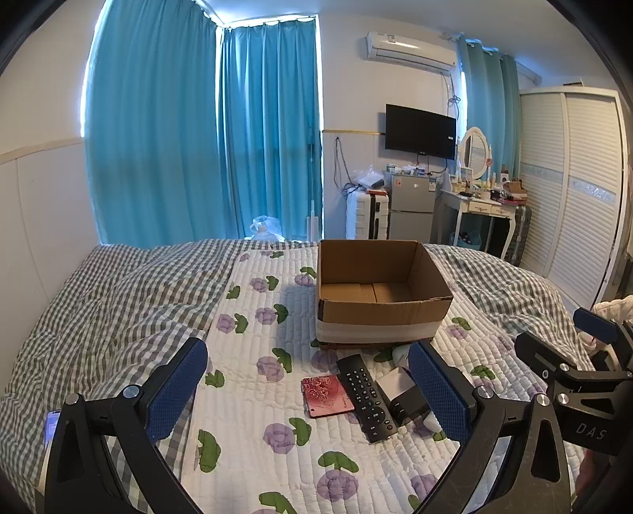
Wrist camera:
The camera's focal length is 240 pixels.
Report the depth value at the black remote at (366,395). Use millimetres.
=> 316 millimeters
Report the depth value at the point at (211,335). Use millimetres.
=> 360 millimeters
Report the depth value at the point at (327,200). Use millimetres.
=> 2219 millimeters
